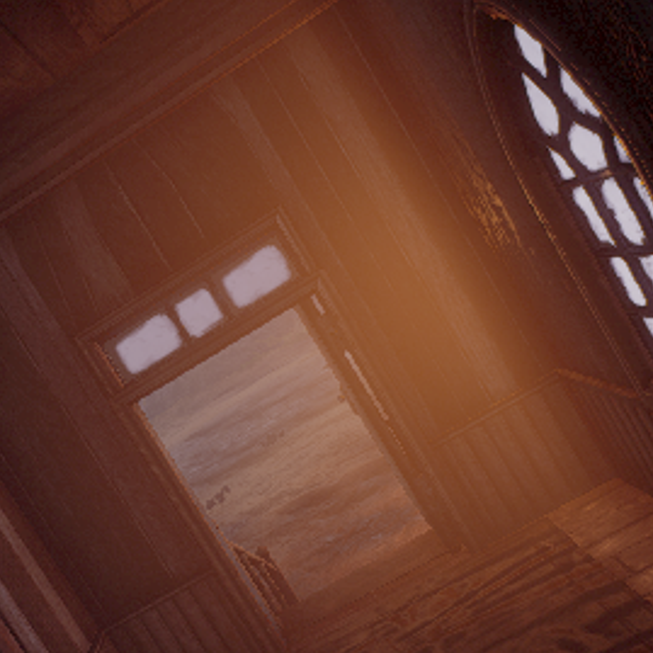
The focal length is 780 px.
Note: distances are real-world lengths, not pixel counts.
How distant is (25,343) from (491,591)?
11.7 feet

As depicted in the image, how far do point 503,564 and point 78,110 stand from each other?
418cm

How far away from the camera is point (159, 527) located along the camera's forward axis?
5.52 meters

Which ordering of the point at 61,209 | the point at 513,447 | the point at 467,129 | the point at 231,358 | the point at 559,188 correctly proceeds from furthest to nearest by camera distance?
the point at 231,358
the point at 513,447
the point at 61,209
the point at 467,129
the point at 559,188

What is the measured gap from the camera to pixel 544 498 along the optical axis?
18.9 ft

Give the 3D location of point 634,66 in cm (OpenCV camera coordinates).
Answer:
(101, -87, 301)

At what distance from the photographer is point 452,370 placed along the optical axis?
5.68 m

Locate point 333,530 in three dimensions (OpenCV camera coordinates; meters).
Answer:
(0.04, 2.73, 10.29)

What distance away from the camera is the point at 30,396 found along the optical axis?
5353 millimetres

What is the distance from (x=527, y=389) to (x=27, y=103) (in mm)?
3965

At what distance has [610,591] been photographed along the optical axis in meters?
4.54

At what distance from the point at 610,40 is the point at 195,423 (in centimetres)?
2398

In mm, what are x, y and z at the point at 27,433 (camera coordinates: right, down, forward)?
(-2202, 786, 5367)

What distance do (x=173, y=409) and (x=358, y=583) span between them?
2492 cm

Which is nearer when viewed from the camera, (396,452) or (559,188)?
(559,188)

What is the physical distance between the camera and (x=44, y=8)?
4138 millimetres

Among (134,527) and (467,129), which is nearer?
(467,129)

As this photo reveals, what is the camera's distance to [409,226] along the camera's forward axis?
219 inches

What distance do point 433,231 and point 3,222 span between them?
2962 mm

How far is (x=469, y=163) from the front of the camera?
5073mm

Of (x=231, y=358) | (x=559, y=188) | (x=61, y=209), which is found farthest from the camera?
(x=231, y=358)

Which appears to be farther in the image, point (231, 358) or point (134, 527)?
point (231, 358)

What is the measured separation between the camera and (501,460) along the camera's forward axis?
18.8 ft
